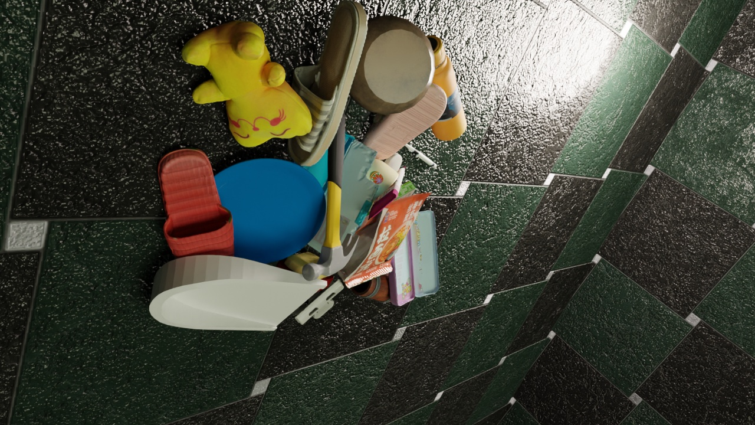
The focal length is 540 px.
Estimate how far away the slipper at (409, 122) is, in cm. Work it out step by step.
Edge pixels: (368, 147), (443, 91)
Physical span parallel to the image plane ≈ 17.9 cm
Span in the image = √((443 - 368)² + (147 - 91)²) = 94 px
Distance from the camera = focal length · physical span / span in the image = 540 · 17.9 / 94 = 102.8 cm
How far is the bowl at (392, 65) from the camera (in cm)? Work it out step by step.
Edge pixels: (391, 15), (391, 114)
Physical span parallel to the image plane ≈ 16.3 cm
Span in the image = 114 - 15 = 99 px
Distance from the camera = focal length · physical span / span in the image = 540 · 16.3 / 99 = 88.9 cm
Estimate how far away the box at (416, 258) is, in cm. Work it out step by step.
Edge pixels: (419, 211), (424, 296)
Physical span parallel to the image plane ≈ 20.5 cm
Span in the image = √((424 - 419)² + (296 - 211)²) = 85 px
Distance from the camera = focal length · physical span / span in the image = 540 · 20.5 / 85 = 130.2 cm
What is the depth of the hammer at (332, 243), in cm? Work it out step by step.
Edge pixels: (343, 115), (308, 280)
Physical span parallel to the image plane ≈ 28.6 cm
Span in the image = √((343 - 308)² + (280 - 115)²) = 169 px
Distance from the camera = focal length · physical span / span in the image = 540 · 28.6 / 169 = 91.4 cm
